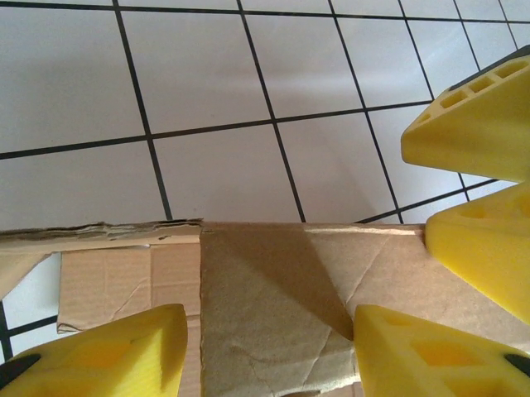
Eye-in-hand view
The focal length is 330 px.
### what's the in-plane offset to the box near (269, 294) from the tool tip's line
right by 0.0 cm, up by 1.2 cm

